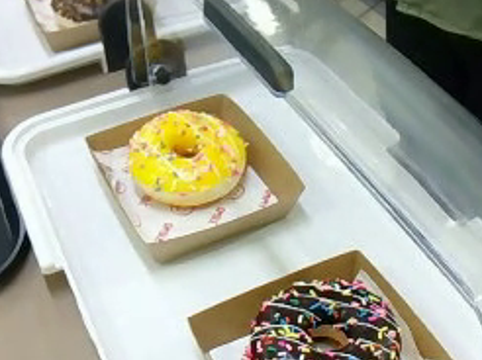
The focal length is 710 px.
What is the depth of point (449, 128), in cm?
36.3
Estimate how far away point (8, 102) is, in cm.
67.8
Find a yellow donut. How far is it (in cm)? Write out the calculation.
Location: (187, 155)
Edge pixels: (130, 158), (245, 158)
Apparent size = 245 - 130 = 115 px
Physical size: about 9.0 cm
Distance = focal length * physical size / apparent size = 710 * 9.0 / 115 = 55.6 cm
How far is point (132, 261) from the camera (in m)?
0.52
